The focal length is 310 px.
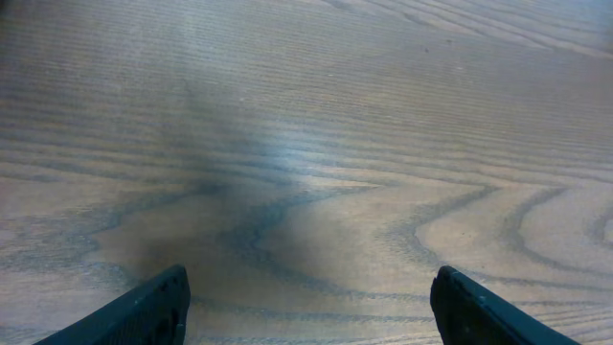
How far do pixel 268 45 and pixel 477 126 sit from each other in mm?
199

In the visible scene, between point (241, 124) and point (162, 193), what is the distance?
0.225ft

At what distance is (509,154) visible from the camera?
0.281m

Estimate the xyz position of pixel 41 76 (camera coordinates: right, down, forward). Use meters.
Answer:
(-0.163, -0.059, 0.188)

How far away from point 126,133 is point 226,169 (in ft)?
0.208

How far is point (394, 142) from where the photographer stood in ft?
0.813

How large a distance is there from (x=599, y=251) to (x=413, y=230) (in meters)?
0.184

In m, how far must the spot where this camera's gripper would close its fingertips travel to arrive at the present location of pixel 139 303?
0.045

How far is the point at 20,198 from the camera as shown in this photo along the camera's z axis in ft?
0.528

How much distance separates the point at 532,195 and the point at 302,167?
0.686 feet

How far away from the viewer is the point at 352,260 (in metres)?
0.201

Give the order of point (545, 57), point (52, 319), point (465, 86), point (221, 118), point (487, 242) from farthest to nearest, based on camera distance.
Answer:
point (545, 57) → point (465, 86) → point (487, 242) → point (221, 118) → point (52, 319)

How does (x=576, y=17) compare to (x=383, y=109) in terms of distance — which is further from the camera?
(x=576, y=17)

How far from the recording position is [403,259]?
21.1 cm

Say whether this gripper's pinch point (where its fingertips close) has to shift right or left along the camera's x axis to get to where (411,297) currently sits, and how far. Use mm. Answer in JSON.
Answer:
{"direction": "right", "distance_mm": 68}

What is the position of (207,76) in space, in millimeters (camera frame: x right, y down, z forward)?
(-73, -69, 221)

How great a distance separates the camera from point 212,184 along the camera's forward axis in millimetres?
193

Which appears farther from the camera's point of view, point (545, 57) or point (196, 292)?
point (545, 57)

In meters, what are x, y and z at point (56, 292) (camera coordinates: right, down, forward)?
(-0.124, 0.058, 0.151)

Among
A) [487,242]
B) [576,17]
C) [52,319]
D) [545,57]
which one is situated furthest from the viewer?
[576,17]

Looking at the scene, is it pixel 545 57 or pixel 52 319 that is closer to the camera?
pixel 52 319

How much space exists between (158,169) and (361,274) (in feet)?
0.465

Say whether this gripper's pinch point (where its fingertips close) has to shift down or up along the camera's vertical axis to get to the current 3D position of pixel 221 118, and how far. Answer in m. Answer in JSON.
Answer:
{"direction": "up", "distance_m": 0.071}

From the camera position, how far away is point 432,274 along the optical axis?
213 mm

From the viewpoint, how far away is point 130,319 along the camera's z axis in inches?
2.71

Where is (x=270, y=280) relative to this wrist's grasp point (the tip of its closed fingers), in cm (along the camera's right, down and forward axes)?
(-2.2, 2.9, 8.6)

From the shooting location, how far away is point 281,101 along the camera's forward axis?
0.758ft
